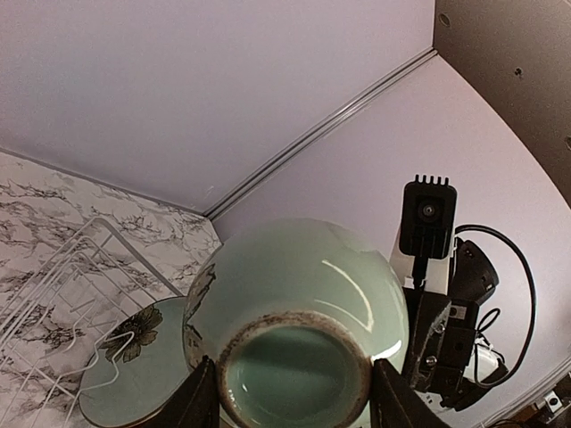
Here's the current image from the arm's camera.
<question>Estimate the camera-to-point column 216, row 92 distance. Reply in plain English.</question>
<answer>The depth is 0.58 metres.</answer>
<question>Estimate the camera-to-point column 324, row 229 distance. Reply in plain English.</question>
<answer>The depth is 0.13 metres.</answer>
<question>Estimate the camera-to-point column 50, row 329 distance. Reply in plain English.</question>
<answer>The depth is 0.28 metres.</answer>
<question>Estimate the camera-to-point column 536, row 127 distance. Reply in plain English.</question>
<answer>The depth is 1.61 metres.</answer>
